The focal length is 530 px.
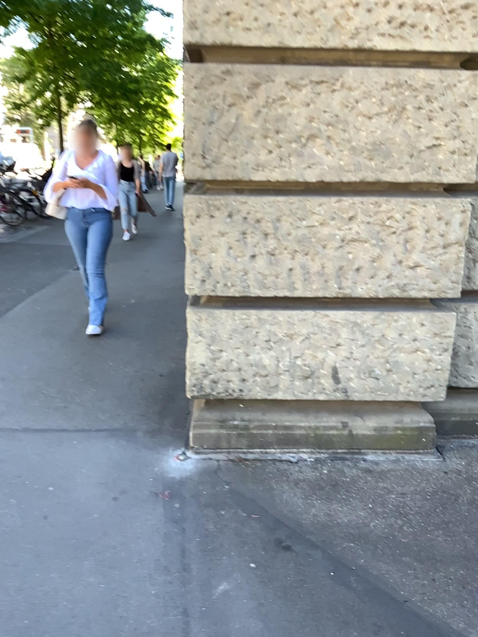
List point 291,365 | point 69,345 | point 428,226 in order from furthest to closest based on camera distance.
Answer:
point 69,345, point 291,365, point 428,226

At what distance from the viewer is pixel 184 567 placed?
6.19ft

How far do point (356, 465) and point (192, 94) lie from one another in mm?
1807

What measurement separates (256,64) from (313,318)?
110cm

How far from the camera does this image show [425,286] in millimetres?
2414

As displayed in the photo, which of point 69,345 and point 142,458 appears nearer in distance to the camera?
point 142,458

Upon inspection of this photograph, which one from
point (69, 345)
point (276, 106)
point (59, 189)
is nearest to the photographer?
point (276, 106)

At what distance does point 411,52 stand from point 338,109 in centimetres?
36

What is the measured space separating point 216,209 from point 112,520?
1.34 metres

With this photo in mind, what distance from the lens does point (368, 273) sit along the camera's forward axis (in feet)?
7.86

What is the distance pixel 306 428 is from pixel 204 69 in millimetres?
1677

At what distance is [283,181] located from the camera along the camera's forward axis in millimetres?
2268

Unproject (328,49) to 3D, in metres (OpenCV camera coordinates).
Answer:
(0.35, -1.07, 2.13)

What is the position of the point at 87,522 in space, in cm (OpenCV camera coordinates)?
(-60, 81, 210)

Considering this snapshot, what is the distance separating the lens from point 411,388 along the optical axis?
101 inches

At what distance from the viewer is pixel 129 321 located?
4.63 m

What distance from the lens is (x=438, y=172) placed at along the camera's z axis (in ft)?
7.40

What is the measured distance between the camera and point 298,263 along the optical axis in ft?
7.79

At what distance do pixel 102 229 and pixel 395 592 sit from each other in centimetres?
345

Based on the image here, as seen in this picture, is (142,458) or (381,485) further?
(142,458)

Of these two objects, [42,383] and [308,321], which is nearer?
[308,321]

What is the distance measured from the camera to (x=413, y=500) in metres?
2.30

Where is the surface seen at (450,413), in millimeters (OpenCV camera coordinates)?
(1055, 483, 2672)
